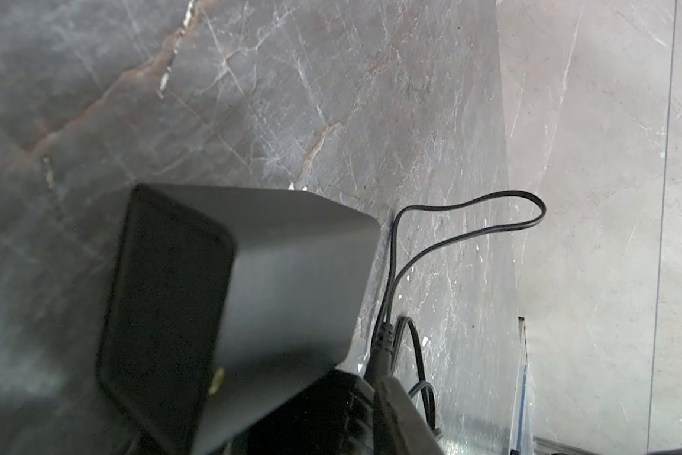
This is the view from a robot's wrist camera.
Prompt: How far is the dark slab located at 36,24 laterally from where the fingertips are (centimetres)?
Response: 4.2cm left

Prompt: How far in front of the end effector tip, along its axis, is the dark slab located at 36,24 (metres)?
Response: 0.005m

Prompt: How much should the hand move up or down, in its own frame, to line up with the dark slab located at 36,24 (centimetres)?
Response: 8.0cm up

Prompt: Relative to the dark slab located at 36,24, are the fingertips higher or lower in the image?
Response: lower

